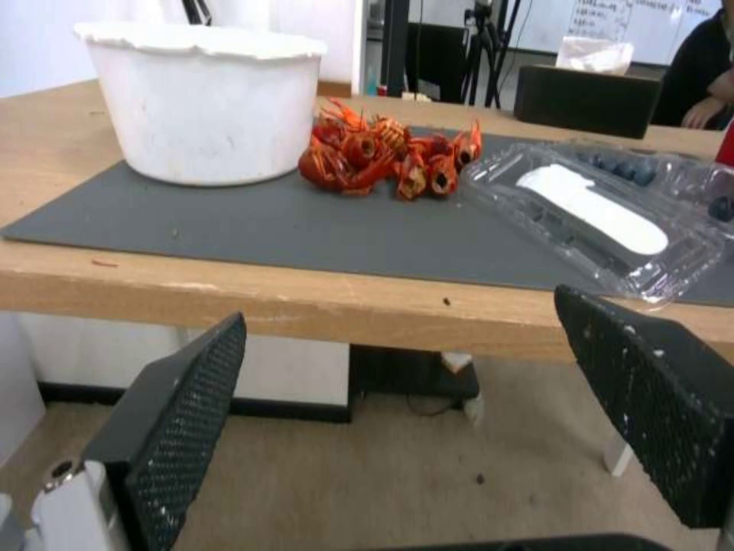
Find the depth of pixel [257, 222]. 288 mm
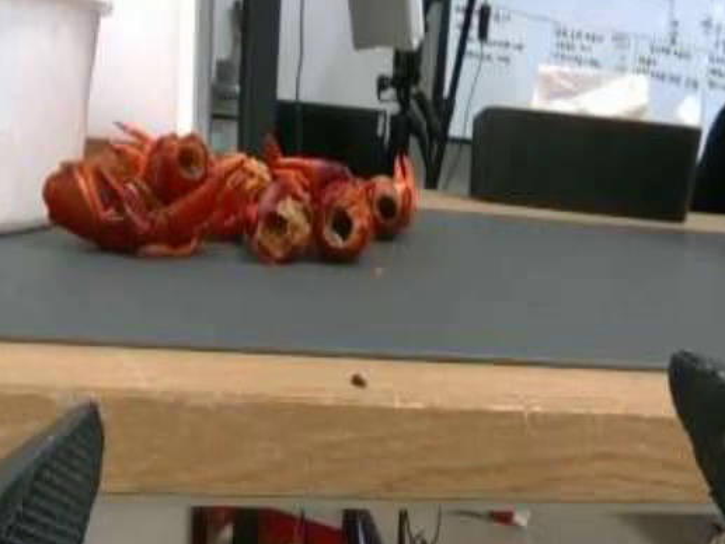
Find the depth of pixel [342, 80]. 2882 mm
